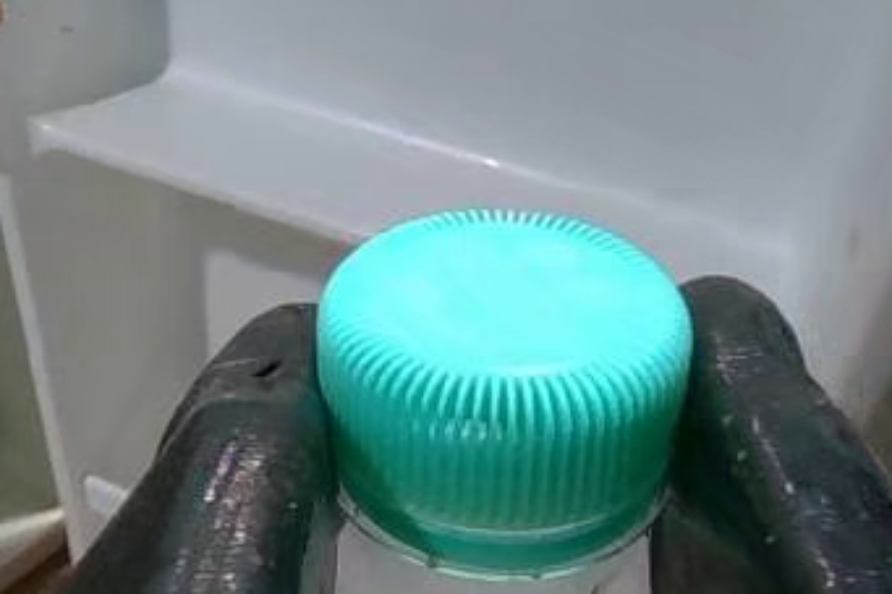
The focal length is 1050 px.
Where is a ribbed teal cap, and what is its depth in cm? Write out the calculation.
Position in the image: (503, 351)
Endpoints: (325, 393), (681, 393)
Size in pixels = 681 − 325 = 356 px
True size ≈ 2.7 cm
Distance = focal length × true size / size in pixels = 1050 × 2.7 / 356 = 8.0 cm
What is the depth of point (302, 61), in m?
0.449
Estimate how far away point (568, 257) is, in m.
0.091
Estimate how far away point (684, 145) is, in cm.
39.0
